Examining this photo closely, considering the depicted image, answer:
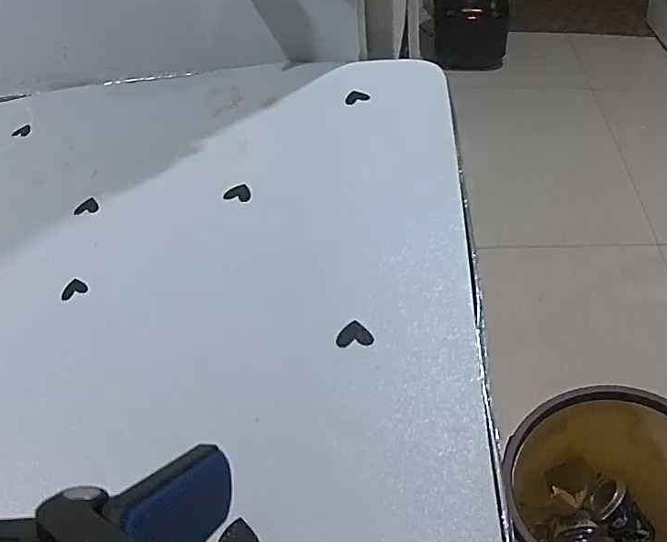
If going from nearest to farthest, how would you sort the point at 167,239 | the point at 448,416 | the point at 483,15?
the point at 448,416 → the point at 167,239 → the point at 483,15

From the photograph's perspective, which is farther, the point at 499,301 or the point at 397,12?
the point at 499,301

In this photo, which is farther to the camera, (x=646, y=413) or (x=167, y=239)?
(x=646, y=413)

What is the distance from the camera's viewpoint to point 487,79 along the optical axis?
7.313 ft

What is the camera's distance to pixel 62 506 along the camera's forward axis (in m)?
0.09

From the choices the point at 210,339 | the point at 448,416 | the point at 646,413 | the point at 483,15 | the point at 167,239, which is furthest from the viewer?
the point at 483,15

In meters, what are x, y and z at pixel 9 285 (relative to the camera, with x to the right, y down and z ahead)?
(-0.303, 0.011, 0.585)

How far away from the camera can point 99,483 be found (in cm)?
43.1

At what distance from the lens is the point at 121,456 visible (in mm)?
447

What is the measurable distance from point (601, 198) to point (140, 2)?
4.463ft

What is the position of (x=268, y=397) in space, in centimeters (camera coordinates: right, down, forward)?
(-4.6, 8.7, 46.9)

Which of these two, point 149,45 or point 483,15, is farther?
point 483,15

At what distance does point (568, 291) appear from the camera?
150.2cm

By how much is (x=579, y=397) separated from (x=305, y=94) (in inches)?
18.14

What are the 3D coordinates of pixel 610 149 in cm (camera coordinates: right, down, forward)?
(80.9, -36.9, 188.0)

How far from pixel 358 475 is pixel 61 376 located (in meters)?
0.25

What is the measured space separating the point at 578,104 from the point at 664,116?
0.29 meters

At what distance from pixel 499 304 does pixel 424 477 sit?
113.7cm

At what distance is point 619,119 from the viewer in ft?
6.53

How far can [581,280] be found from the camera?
152.3 cm

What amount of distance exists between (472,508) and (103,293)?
1.156 ft

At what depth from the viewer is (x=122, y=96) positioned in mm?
808

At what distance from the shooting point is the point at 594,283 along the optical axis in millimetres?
1506
